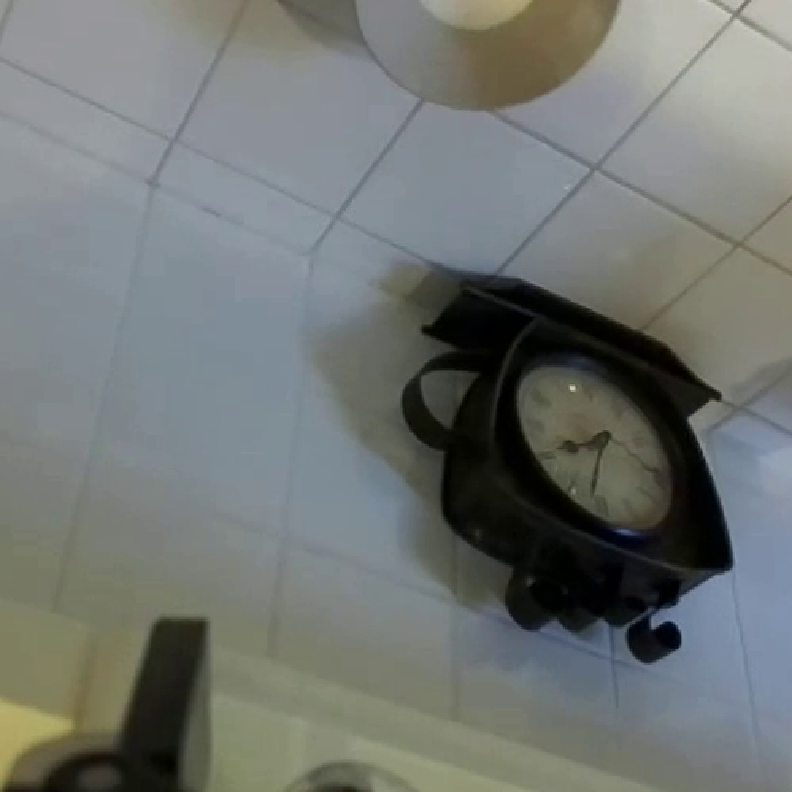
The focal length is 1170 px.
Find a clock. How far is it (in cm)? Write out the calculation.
Position in the image: (578, 483)
Edge pixels: (402, 401), (728, 543)
Span in the image = sqrt((728 - 402)^2 + (543 - 401)^2) = 356 px
Real span ≈ 21.7 cm
Distance from the camera = focal length * real span / span in the image = 1170 * 21.7 / 356 = 71.3 cm
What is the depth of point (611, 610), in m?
0.662
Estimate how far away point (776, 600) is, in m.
0.793
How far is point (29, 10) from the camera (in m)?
0.628
